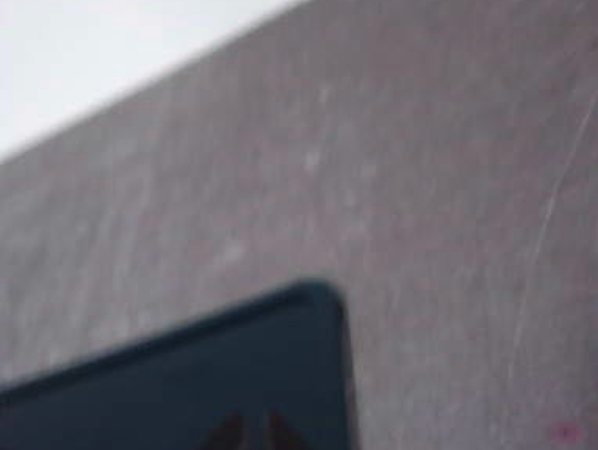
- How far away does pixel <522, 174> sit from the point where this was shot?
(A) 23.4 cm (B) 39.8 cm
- B
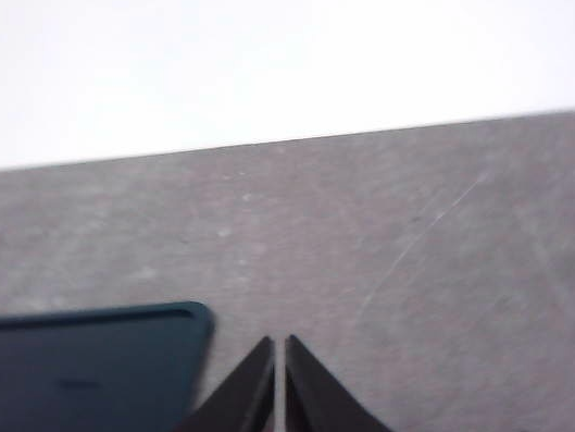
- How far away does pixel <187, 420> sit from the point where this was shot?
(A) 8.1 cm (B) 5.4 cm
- A
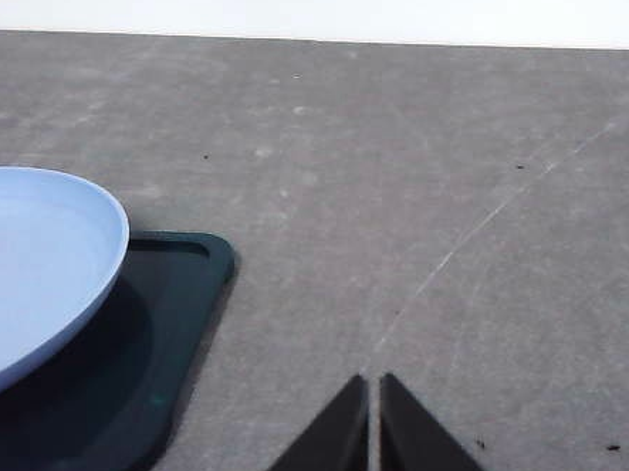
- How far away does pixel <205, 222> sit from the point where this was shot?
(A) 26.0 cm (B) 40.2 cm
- B
